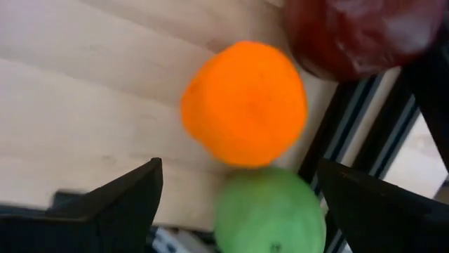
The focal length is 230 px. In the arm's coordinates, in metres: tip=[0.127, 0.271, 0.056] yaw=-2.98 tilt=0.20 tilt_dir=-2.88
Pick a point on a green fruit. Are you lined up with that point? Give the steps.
Green fruit: pixel (270, 209)
Spot straight below the gripper: (235, 150)
Offset right in the picture ≈ 0.023 m
Offset up in the picture ≈ -0.040 m
Picture right, in the arm's axes = (cos(yaw), sin(yaw)) = (cos(-2.98), sin(-2.98)) = (-0.987, -0.161)
Picture up, in the arm's axes = (-sin(yaw), cos(yaw)) = (0.161, -0.987)
Move = offset right · picture right + offset up · picture up = 0.023 · (-0.987, -0.161) + (-0.040) · (0.161, -0.987) = (-0.029, 0.036) m
New position = tip + move = (0.127, 0.271) + (-0.029, 0.036) = (0.098, 0.307) m
Distance to move = √((-0.029)² + 0.036²) = 0.046 m
Lined up (within 0.02 m)? 0.046 ≥ 0.02, so no
